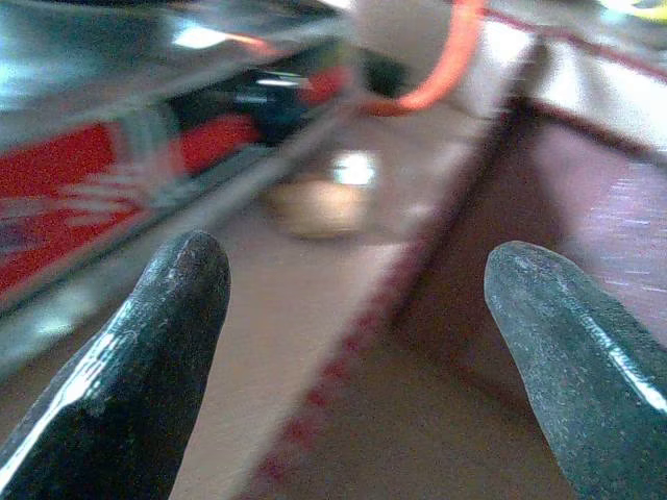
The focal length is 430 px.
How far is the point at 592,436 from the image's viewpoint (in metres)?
0.07

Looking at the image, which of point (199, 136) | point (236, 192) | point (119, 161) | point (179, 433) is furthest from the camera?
point (236, 192)

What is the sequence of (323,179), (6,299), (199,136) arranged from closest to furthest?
(6,299)
(199,136)
(323,179)

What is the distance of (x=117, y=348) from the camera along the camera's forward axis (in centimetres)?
6.0

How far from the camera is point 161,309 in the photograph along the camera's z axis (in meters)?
0.07

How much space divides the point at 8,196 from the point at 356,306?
0.558 ft

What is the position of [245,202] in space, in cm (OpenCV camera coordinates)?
(-6.2, -3.1, 28.5)

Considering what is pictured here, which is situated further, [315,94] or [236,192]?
[315,94]

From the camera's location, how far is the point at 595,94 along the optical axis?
18.30 inches

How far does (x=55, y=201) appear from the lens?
0.16 meters

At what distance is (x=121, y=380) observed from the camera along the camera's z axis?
57mm

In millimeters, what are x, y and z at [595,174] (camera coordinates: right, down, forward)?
(329, -93, 535)

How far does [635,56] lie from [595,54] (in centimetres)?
3.7

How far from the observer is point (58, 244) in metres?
0.17

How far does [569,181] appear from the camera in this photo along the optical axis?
1.843 feet

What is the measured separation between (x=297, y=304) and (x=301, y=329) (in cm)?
1.6

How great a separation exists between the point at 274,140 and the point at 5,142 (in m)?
0.15

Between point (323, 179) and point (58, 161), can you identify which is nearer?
point (58, 161)

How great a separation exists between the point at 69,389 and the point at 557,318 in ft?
0.25

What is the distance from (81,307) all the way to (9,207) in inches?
2.04

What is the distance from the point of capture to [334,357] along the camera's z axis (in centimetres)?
22.2

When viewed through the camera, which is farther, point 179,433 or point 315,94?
point 315,94

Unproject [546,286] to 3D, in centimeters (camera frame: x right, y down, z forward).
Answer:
(3.9, 0.7, 7.9)
